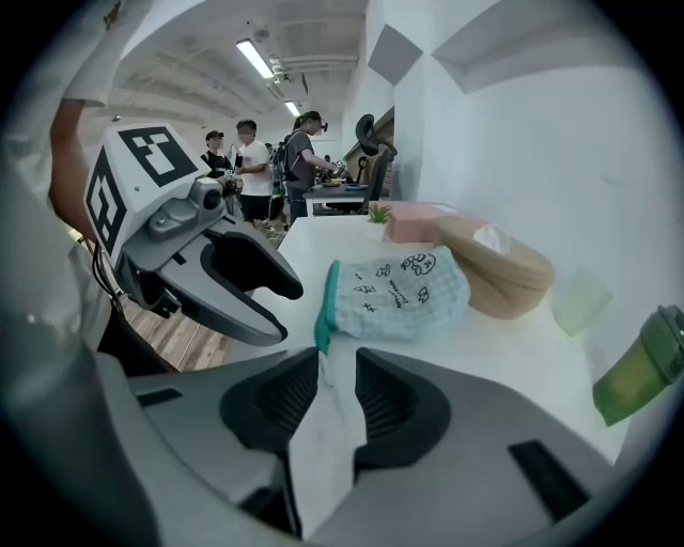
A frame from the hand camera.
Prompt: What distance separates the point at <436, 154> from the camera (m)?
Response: approximately 0.534 meters

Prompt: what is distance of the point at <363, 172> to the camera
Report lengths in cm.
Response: approximately 240.7 centimeters

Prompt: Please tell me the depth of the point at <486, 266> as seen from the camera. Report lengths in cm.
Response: approximately 16.3 centimeters

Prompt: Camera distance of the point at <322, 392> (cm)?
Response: approximately 12.0 centimeters

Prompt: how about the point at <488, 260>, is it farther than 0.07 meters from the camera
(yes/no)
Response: yes

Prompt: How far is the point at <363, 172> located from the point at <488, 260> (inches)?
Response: approximately 108.6 inches

